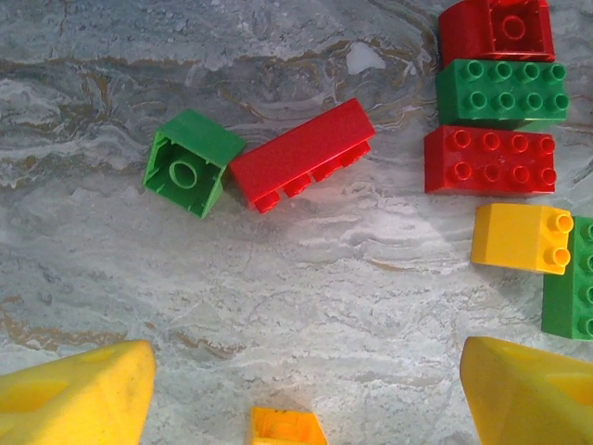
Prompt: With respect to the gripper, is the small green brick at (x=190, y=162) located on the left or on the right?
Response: Left

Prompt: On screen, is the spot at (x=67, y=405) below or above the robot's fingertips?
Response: Below

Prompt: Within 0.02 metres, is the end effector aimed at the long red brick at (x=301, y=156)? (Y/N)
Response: N

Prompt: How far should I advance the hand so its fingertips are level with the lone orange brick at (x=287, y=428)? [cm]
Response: 3.4 centimetres

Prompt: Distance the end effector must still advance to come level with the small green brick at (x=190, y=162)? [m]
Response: 0.082 metres

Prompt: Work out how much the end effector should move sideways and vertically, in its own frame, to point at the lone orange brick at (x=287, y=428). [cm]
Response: 0.8 centimetres left, then 7.7 centimetres down

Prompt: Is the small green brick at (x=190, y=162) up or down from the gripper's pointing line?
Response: Up

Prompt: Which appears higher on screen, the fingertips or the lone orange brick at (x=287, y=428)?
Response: The fingertips

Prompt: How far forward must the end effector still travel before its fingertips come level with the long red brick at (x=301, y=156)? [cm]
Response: 8.3 centimetres

